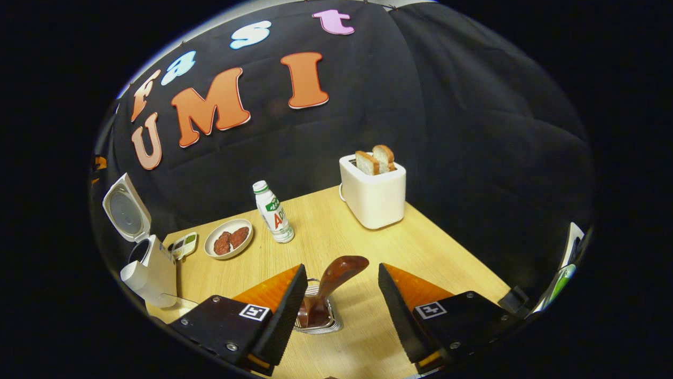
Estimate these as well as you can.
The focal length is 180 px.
Compute the depth of the surface at (325, 260) in camera coordinates. Reply in plain English.
Answer: Maybe 0.365 meters.
Which is farther from the spot the photo was taken from, the surface at (264, 260) or the surface at (448, 84)? Reply in plain English.
Answer: My answer is the surface at (448, 84).
The surface at (326, 88) — depth? Reply in plain English.
Answer: Looks like 0.570 meters.
What's the distance from my viewpoint to the surface at (265, 247)? Reply in plain English.
Answer: It's 0.435 meters away.
Give me the depth of the surface at (293, 239). Reply in plain English.
Answer: Estimated at 0.451 meters.
